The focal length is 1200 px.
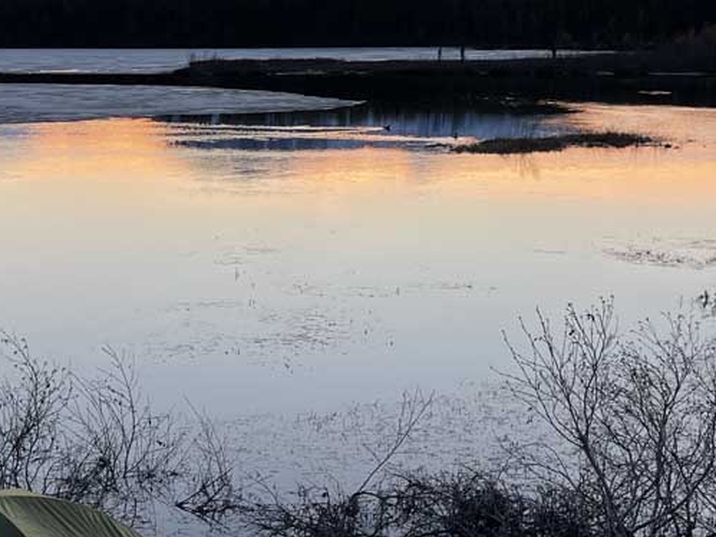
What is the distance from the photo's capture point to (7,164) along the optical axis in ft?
91.5

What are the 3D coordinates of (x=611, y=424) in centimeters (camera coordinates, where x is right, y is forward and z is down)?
(233, 1144, 146)

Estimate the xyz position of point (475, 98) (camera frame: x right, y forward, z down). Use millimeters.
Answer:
(4486, 49021, -6571)

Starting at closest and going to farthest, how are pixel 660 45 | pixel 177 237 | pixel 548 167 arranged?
pixel 177 237, pixel 548 167, pixel 660 45

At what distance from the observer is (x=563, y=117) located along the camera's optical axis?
41.4 meters

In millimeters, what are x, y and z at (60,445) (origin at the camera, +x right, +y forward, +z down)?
(-2816, 11118, 1675)

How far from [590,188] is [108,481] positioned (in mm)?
17196

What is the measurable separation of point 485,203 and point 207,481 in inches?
562

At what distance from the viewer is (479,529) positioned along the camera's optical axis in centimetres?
1001

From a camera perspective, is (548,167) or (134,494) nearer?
(134,494)

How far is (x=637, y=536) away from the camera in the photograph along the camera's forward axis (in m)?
9.27

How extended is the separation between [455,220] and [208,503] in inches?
490

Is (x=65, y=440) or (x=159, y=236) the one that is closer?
(x=65, y=440)

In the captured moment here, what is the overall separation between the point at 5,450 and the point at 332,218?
11.7 m

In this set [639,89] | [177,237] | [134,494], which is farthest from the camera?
[639,89]

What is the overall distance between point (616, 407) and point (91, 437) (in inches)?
193

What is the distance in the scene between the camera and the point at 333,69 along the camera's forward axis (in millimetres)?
68507

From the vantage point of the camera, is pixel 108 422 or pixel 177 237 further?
pixel 177 237

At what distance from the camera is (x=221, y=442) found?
37.0 ft

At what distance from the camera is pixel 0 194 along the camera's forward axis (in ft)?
77.8

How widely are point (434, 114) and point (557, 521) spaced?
108 feet

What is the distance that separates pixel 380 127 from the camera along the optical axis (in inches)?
1483

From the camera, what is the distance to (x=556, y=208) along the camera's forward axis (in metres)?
23.4
